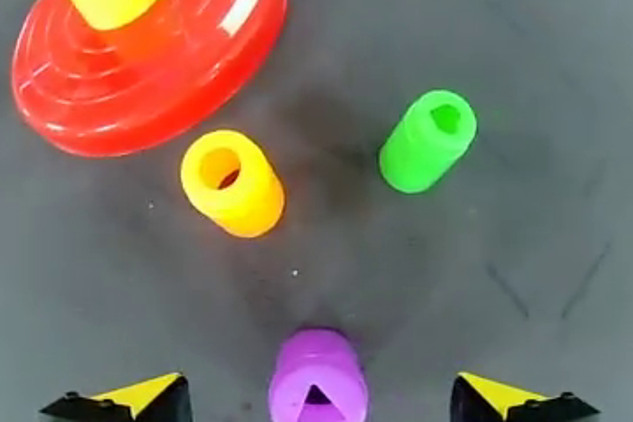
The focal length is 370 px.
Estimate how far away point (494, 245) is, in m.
0.168
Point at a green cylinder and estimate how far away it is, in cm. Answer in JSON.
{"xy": [428, 139], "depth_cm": 11.5}
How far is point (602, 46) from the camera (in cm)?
18.1
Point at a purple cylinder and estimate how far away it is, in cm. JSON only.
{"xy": [317, 391], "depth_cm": 10.8}
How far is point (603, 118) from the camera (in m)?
0.177
